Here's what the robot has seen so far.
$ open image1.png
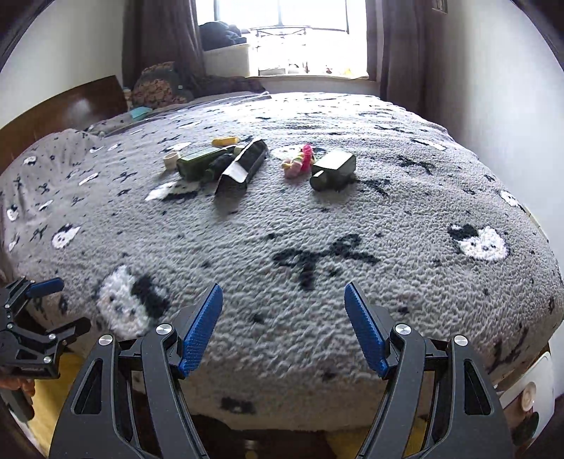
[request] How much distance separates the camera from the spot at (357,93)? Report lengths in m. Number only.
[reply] 1.368
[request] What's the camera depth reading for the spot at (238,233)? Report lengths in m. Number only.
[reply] 0.210
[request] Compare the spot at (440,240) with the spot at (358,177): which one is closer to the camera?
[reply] spot at (440,240)
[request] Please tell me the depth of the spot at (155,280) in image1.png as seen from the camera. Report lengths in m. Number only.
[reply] 0.169
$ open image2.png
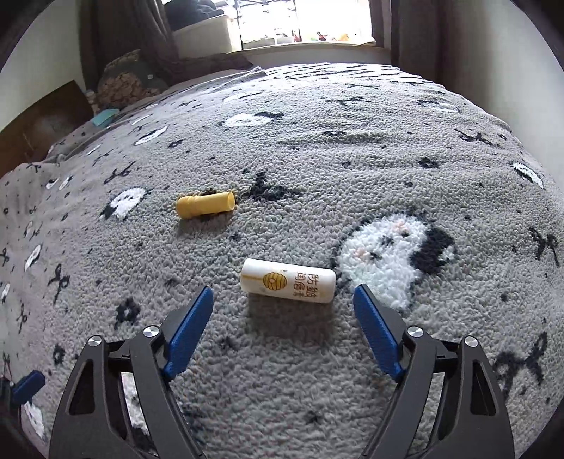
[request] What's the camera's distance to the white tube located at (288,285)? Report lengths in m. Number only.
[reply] 0.115
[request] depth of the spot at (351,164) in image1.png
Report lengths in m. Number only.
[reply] 0.274
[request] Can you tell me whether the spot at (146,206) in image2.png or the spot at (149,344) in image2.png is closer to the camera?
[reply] spot at (149,344) in image2.png
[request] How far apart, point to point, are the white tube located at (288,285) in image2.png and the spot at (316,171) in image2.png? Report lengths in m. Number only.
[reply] 0.128
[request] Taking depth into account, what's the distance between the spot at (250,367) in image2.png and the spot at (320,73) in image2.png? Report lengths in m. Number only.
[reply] 0.829
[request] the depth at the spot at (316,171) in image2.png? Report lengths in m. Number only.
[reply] 0.203
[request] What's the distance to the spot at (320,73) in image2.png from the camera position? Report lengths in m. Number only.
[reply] 0.611
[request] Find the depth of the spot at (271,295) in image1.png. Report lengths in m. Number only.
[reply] 0.158
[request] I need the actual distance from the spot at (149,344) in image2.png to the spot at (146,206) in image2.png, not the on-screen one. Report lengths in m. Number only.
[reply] 0.195
